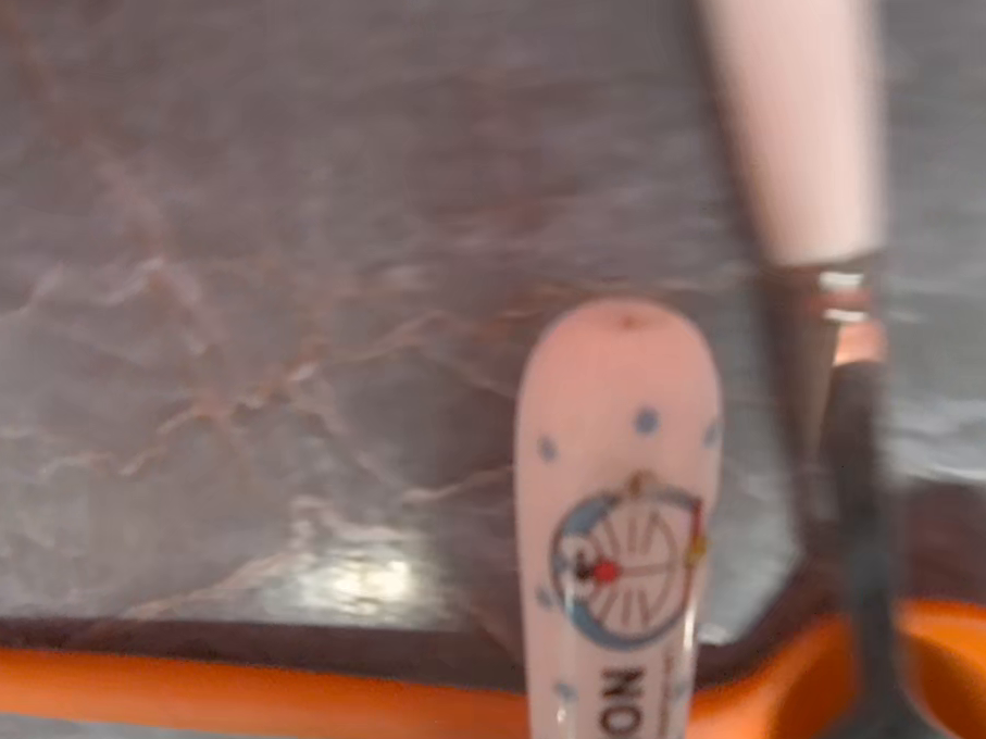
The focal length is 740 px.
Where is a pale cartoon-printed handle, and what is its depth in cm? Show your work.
Location: (593, 708)
Edge pixels: (526, 674), (691, 683)
Size in pixels = √((691 - 526)² + (683 - 674)²) = 165 px
Physical size ≈ 1.4 cm
Depth = focal length · physical size / size in pixels = 740 · 1.4 / 165 = 6.3 cm
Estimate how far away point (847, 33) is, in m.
0.064
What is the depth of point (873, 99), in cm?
7.2
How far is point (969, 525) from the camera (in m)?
0.088
